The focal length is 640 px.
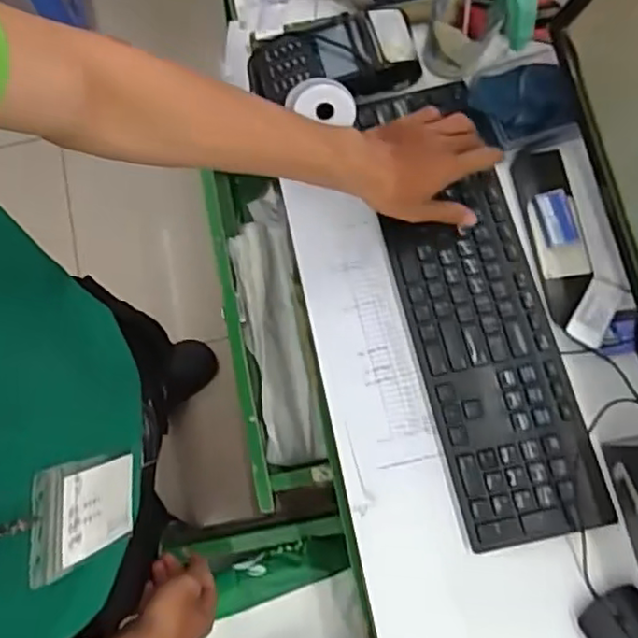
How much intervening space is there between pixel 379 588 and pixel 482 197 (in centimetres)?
36.8

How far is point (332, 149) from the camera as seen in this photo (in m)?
0.496

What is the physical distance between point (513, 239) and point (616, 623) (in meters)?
0.333

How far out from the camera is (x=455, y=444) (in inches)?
23.51

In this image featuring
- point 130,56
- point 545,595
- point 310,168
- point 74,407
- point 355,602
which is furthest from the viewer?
point 355,602

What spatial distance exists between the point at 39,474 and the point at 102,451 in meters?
0.071

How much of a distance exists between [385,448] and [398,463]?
0.67 inches

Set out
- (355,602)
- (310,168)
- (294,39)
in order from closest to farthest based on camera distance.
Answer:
1. (310,168)
2. (294,39)
3. (355,602)

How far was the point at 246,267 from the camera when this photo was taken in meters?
0.831

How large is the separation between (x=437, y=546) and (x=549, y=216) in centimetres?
32.2

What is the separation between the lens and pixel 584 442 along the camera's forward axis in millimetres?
593

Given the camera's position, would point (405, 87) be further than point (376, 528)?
Yes

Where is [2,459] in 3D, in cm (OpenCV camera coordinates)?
(-17.4, 7.6, 34.7)

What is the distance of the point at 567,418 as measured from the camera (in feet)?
1.961

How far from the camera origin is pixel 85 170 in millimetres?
1572

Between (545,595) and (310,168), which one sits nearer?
(310,168)

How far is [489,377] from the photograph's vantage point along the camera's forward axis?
0.606m

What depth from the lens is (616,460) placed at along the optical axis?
0.587 m

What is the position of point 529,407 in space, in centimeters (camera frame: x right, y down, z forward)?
(18.6, 7.6, 59.9)

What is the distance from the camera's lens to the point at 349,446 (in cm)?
60.8

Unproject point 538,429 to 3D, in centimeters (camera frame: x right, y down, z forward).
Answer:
(19.2, 9.4, 59.5)

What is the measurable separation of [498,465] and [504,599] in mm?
107

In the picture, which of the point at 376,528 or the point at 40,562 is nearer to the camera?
the point at 40,562
